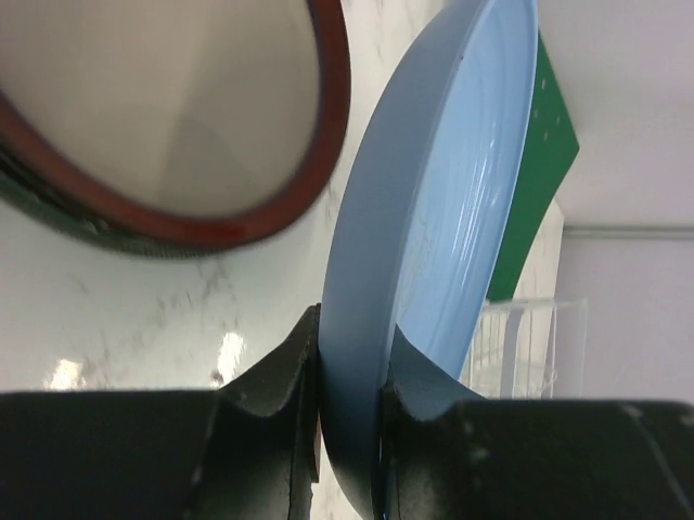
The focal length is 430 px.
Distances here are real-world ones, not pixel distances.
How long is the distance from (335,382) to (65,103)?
0.469 ft

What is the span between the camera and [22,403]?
0.113ft

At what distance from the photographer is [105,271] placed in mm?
197

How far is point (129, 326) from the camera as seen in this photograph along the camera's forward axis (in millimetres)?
207

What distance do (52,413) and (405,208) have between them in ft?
0.216

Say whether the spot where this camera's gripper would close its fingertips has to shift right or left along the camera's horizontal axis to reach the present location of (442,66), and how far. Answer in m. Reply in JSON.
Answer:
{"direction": "right", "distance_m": 0.022}

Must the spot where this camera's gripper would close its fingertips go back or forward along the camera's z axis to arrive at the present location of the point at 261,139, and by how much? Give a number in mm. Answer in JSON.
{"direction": "forward", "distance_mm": 74}

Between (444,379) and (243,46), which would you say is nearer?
(444,379)

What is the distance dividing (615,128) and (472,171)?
1.736ft

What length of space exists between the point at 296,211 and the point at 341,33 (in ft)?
0.381

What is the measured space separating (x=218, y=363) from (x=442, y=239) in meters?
0.148

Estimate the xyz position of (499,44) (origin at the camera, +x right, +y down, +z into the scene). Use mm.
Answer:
(59, -88, 170)

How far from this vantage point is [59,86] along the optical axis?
150mm

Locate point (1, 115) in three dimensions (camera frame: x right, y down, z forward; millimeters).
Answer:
(-107, -45, 128)

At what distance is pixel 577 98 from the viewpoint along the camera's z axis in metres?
0.572

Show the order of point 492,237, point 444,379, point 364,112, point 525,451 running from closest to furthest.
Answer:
1. point 525,451
2. point 444,379
3. point 492,237
4. point 364,112

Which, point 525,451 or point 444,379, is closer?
point 525,451

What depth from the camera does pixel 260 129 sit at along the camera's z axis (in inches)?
8.76

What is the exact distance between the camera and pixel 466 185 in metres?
0.226

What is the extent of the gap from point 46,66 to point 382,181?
5.39 inches

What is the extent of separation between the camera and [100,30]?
0.161 m

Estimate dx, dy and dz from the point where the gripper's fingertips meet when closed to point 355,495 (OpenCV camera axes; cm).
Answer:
(0.2, 3.8, -4.8)

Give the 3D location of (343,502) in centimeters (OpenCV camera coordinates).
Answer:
(-0.8, 20.2, 35.5)

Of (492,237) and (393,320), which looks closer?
(393,320)

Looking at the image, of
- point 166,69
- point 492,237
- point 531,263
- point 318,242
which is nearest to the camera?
point 166,69

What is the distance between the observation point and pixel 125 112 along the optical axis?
0.170 meters

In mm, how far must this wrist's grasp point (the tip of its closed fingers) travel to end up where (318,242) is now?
167
